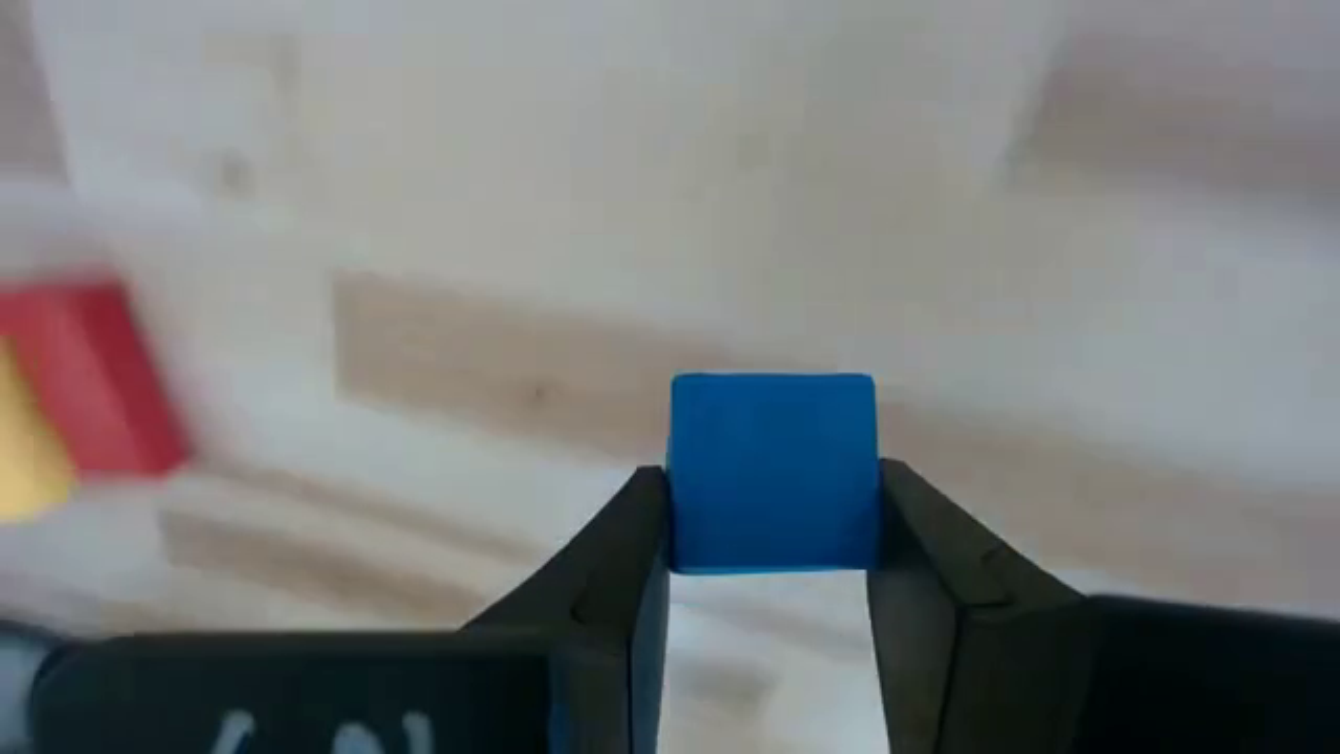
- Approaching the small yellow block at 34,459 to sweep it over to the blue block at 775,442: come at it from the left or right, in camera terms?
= left
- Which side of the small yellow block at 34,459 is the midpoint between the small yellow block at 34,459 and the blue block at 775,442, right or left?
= right
